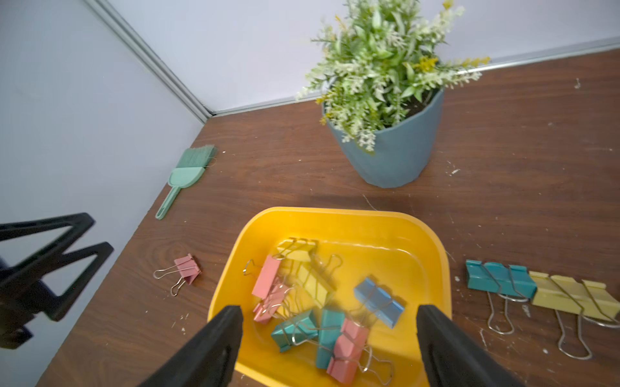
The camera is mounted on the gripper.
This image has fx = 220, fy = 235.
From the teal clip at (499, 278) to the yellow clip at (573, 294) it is 2.0 inches.
